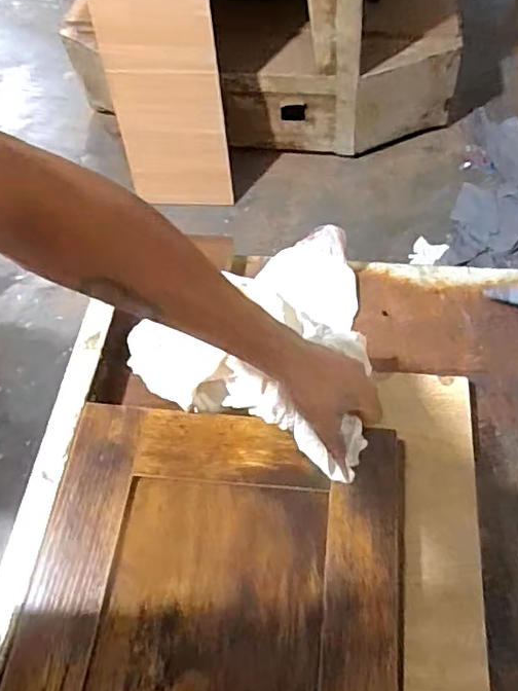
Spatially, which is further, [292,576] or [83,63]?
[83,63]

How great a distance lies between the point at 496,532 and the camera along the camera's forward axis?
21.22 inches

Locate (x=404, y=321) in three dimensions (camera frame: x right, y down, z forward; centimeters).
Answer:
(17.2, -3.0, 66.9)

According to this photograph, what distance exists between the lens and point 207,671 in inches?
18.72

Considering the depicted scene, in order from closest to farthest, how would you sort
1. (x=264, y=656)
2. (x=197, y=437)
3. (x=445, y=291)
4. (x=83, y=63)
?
(x=264, y=656), (x=197, y=437), (x=445, y=291), (x=83, y=63)

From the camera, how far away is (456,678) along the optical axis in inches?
18.87

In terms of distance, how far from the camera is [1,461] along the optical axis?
1.57 m

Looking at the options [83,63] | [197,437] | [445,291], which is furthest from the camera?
[83,63]

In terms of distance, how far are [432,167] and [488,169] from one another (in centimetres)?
18.5

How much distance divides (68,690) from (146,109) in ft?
5.06

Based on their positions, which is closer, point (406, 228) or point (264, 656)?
point (264, 656)

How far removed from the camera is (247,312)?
0.44 m

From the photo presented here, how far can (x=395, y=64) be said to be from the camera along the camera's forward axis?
1.71 metres

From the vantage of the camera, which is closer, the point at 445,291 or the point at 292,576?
the point at 292,576

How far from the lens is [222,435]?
1.824 feet

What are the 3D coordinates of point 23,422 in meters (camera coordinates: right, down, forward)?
(-0.611, 0.196, 1.620)

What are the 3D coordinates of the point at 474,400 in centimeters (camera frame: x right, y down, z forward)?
(23.1, 5.8, 60.7)

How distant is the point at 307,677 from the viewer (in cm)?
46.4

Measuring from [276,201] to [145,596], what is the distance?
154.3 cm

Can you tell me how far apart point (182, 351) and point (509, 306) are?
0.37 m

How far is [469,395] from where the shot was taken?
601 millimetres

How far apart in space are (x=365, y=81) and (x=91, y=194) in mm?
1586

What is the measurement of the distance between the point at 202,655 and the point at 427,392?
0.32 meters
